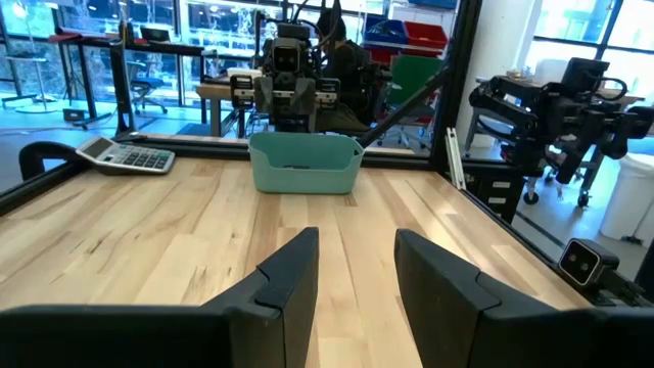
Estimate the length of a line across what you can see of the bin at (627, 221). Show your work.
Actual size ≈ 66.6 cm
Opposite edges: (625, 235), (638, 154)
Apparent size = √((638 − 625)² + (235 − 154)²) = 82 px
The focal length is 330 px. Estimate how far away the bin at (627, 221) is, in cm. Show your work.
Depth = focal length × actual size / apparent size = 330 × 66.6 / 82 = 268.0 cm
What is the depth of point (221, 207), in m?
0.516
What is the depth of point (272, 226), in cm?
47.6
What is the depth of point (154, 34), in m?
3.119
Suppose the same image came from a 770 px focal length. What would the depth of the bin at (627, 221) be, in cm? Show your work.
Depth = focal length × actual size / apparent size = 770 × 66.6 / 82 = 625.4 cm
